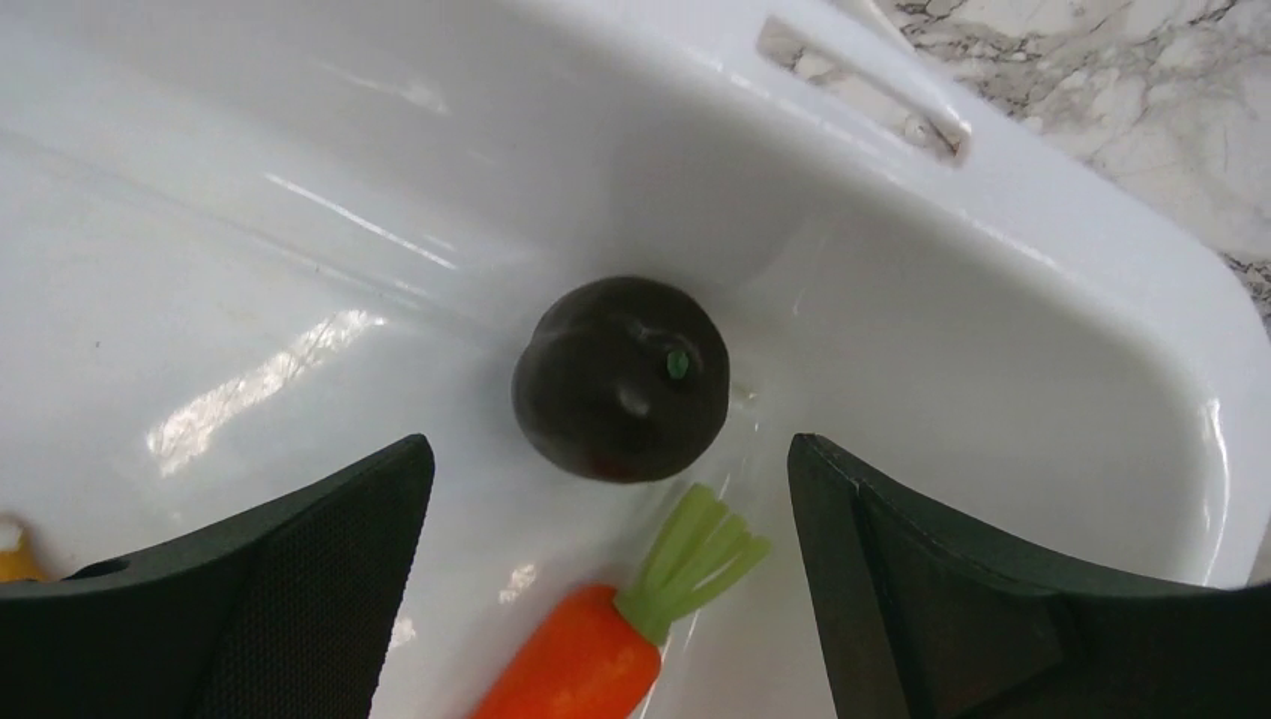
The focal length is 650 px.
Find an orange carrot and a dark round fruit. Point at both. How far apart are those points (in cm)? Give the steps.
Orange carrot: pixel (580, 674), depth: about 20.2 cm
Dark round fruit: pixel (619, 381), depth: about 17.7 cm
Offset in the image plane: about 9.3 cm
Depth offset = 20.2 - 17.7 = 2.5 cm
Distance = sqrt(offset in the image plane^2 + depth offset^2) = sqrt(9.3^2 + 2.5^2) = 9.6 cm
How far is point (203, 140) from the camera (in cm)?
20.0
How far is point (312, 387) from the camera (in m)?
0.21
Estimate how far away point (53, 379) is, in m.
0.19
